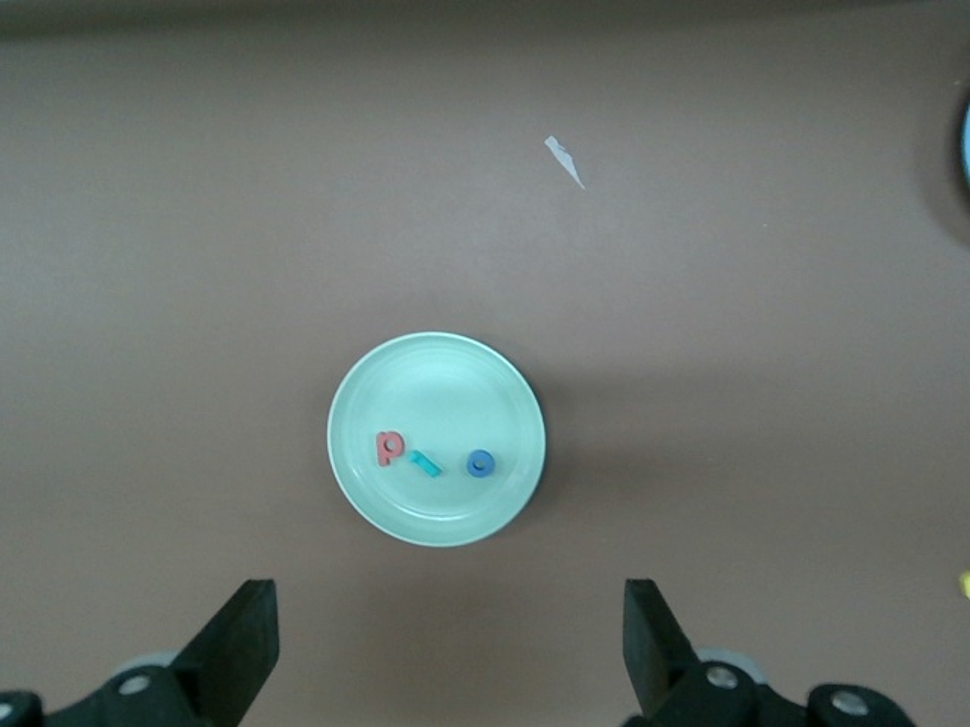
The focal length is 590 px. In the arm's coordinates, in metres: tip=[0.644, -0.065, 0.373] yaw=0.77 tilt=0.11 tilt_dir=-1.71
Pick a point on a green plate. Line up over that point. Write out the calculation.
Green plate: at (441, 365)
Spot straight below the gripper: (514, 376)
Error right in the picture ≈ -0.067 m
Error up in the picture ≈ 0.008 m
Picture right, in the arm's axes = (cos(yaw), sin(yaw)) = (cos(0.77), sin(0.77)) = (0.718, 0.696)
Picture up, in the arm's axes = (-sin(yaw), cos(yaw)) = (-0.696, 0.718)
Move = error right * picture right + error up * picture up = -0.067 * (0.718, 0.696) + 0.008 * (-0.696, 0.718) = (-0.054, -0.041) m
New position = tip + move = (0.644, -0.065) + (-0.054, -0.041) = (0.590, -0.106) m
Distance to move = sqrt((-0.054)^2 + (-0.041)^2) = 0.068 m
Lined up before moving (within 0.02 m)? 0.068 >= 0.02, so no
